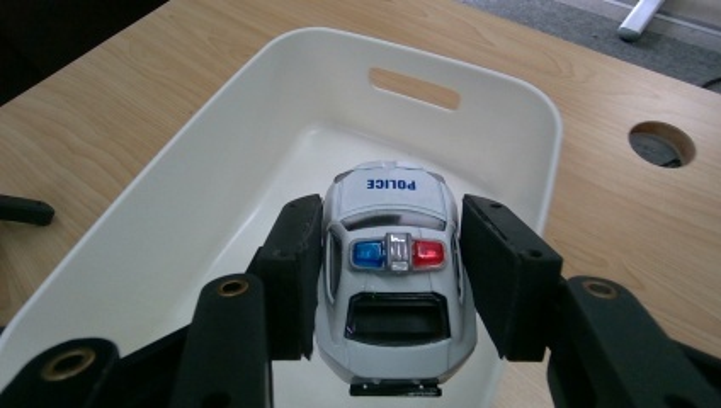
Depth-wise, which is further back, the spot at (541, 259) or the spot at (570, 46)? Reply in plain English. Of the spot at (541, 259) and the spot at (570, 46), the one farther from the camera is the spot at (570, 46).
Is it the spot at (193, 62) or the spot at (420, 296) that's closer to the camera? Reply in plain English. Between the spot at (193, 62) and the spot at (420, 296), the one that comes first in depth is the spot at (420, 296).
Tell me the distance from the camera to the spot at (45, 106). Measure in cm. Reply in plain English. The distance from the camera to the spot at (45, 106) is 37.8 centimetres.
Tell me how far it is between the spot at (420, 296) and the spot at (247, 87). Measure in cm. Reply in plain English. A straight line from the spot at (420, 296) to the spot at (247, 87) would be 21.3 centimetres long.
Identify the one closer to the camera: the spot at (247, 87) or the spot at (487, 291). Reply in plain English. Looking at the spot at (247, 87) and the spot at (487, 291), the camera sits closer to the spot at (487, 291).
